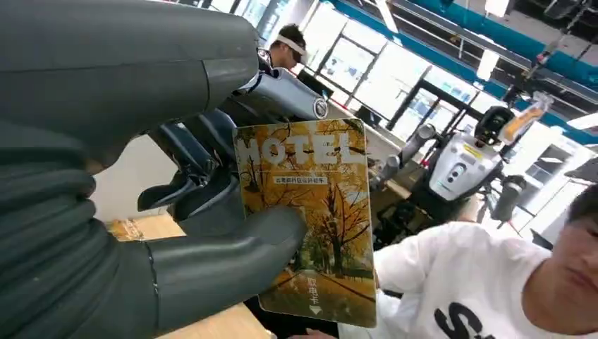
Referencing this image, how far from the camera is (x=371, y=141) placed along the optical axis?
2.806 metres

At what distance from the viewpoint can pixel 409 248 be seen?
2.372 feet

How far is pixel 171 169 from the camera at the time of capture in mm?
587

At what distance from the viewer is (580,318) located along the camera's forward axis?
503mm

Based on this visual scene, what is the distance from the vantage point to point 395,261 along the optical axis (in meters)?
0.718

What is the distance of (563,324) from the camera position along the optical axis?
52.7 centimetres

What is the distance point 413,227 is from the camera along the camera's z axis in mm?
1883

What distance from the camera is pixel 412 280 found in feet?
2.313
